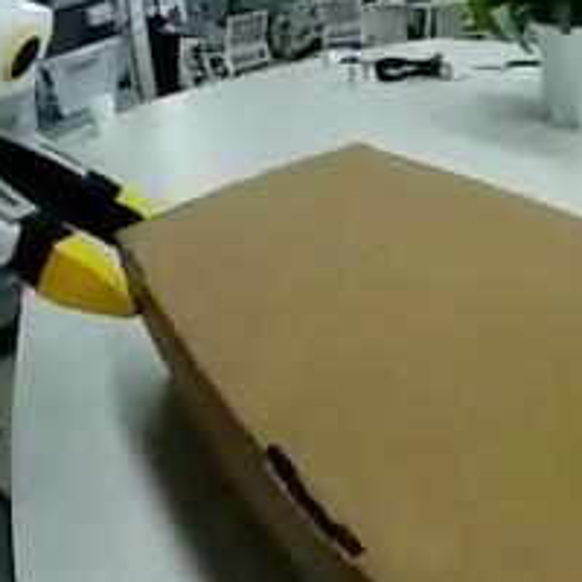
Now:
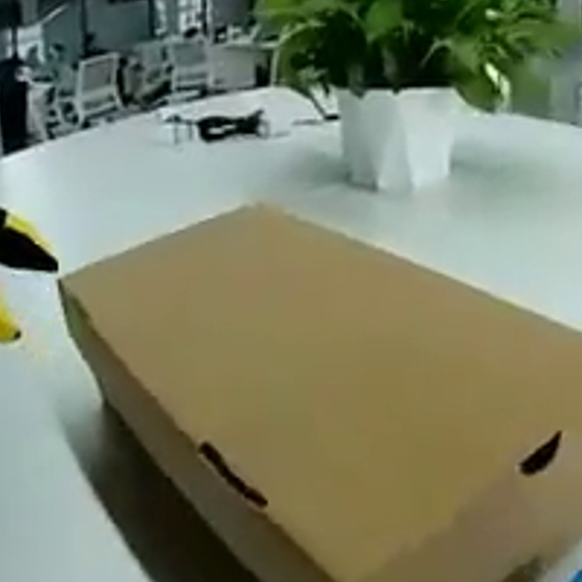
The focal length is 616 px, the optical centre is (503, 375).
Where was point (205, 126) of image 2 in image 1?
[382, 67]
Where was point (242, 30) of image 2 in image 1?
out of view
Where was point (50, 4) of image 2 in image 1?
out of view
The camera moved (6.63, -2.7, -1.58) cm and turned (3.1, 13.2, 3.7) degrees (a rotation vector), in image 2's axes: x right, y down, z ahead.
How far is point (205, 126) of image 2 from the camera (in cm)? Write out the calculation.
Match in image 1: (382, 67)
Lens distortion: too large to triangulate
Depth ≈ 99.2 cm
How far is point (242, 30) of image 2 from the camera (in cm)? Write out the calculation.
Match in image 1: out of view, so can't triangulate
Depth ≈ 542.5 cm
